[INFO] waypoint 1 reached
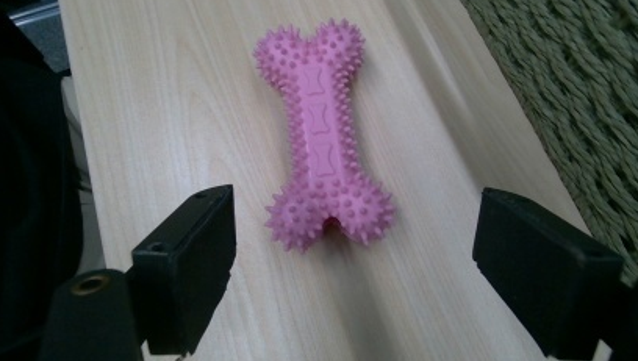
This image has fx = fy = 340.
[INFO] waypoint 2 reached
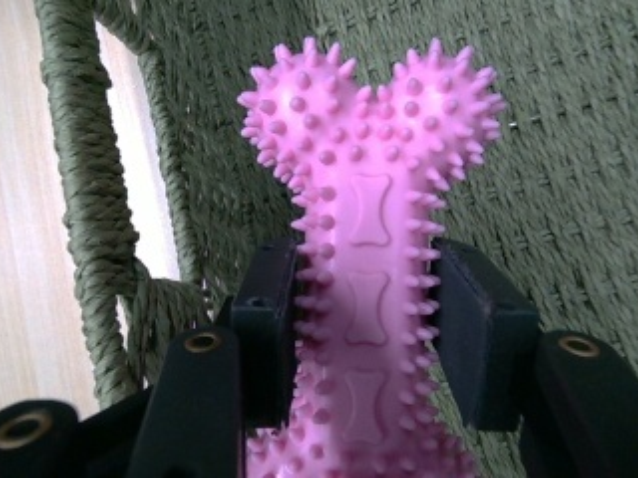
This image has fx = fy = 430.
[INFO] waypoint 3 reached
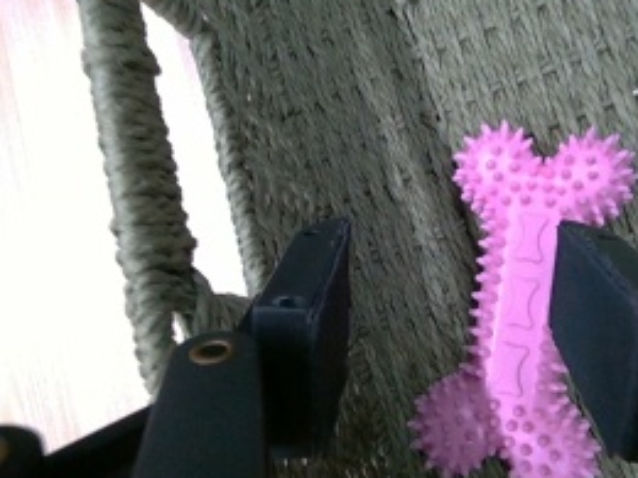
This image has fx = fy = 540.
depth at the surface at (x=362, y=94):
0.215 m
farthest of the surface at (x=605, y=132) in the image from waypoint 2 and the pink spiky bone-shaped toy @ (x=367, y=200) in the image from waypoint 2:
The surface at (x=605, y=132) in the image from waypoint 2
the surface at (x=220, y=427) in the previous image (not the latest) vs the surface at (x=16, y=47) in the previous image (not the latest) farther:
The surface at (x=16, y=47) in the previous image (not the latest)
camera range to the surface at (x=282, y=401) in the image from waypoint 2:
0.072 m
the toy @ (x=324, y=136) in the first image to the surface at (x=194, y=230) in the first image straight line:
0.095 m
